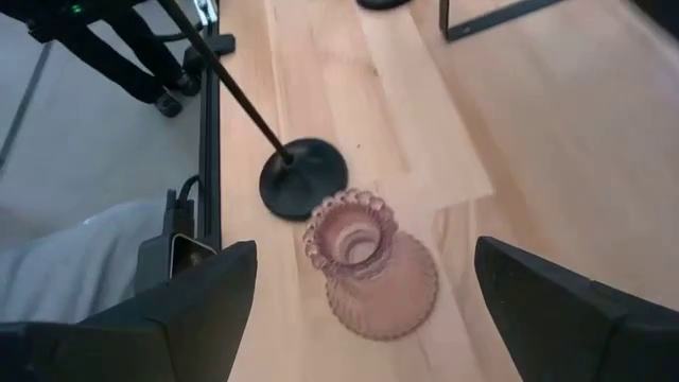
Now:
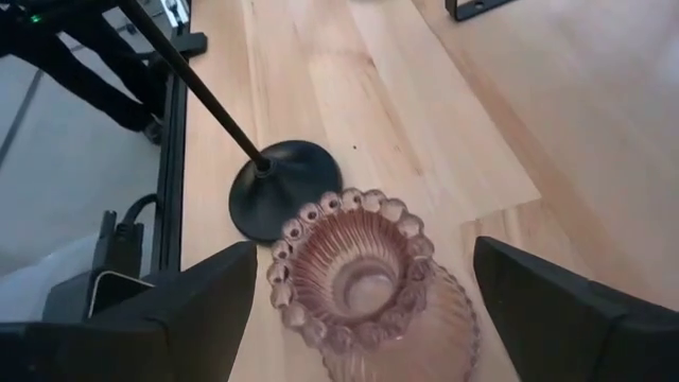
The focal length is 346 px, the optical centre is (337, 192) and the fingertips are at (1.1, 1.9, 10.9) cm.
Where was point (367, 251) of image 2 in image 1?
[361, 227]
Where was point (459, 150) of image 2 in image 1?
[440, 153]
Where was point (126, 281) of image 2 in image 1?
[191, 243]
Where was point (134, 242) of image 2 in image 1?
[188, 214]
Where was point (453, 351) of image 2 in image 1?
[418, 287]
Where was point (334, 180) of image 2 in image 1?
[342, 173]
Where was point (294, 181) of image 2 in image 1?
[312, 173]
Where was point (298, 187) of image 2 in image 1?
[315, 177]
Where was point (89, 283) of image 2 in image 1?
[169, 243]
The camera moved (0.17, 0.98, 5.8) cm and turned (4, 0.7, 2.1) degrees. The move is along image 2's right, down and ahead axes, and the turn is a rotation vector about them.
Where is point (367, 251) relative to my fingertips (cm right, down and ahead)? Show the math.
Same point in image 1: (361, 227)
Lens distortion: small
Without the rotation = (361, 227) rotated by (-4, -0.7, -2.1) degrees = (359, 251)
Parallax in x = 359 - 367 = -8 px, too small to triangulate
Depth by eye ≈ 10.7 cm
Right of the camera = (x - centre x) · depth / focal length = (367 - 337) · 10.7 / 346 = 0.9 cm
Down from the camera = (y - centre y) · depth / focal length = (251 - 192) · 10.7 / 346 = 1.8 cm
From the fingertips = (right, down, depth) - fingertips = (0.9, 1.8, 10.7) - (1.1, 1.9, 10.9) = (-0.2, -0.1, -0.2) cm
Between the fingers? yes
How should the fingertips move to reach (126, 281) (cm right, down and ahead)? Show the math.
Same point in image 1: (191, 243)
Lens distortion: small
Without the rotation = (191, 243) rotated by (-4, -0.7, -2.1) degrees = (186, 274)
Parallax in x = 186 - 126 = 60 px
Pixels from centre = 186 - 337 = -151 px
Depth = (focal length · move right - pixels from centre · move ahead) / parallax = (346 · 0.17 - (-151) · 5.8) / 60 = (58.82 - (-875.8)) / 60 = 934.62 / 60 = 15.6 cm
Right of the camera = (x - centre x) · depth / focal length = (126 - 337) · 15.6 / 346 = -9.5 cm
Down from the camera = (y - centre y) · depth / focal length = (281 - 192) · 15.6 / 346 = 4.0 cm
From the fingertips = (right, down, depth) - fingertips = (-9.5, 4.0, 15.6) - (1.1, 1.9, 10.9) = (-10.6, 2.1, 4.7) cm
Between the fingers? no
